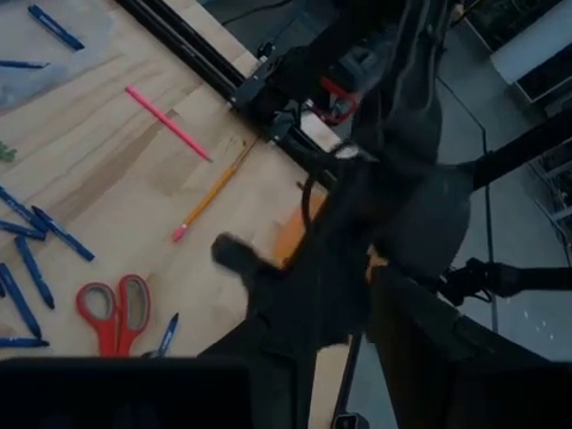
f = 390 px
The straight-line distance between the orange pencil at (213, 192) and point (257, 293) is 33.8 centimetres.
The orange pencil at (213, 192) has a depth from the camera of 63.3 centimetres.
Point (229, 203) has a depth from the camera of 64.3 centimetres.
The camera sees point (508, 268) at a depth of 83.0 centimetres.
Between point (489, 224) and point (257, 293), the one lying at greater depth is point (489, 224).
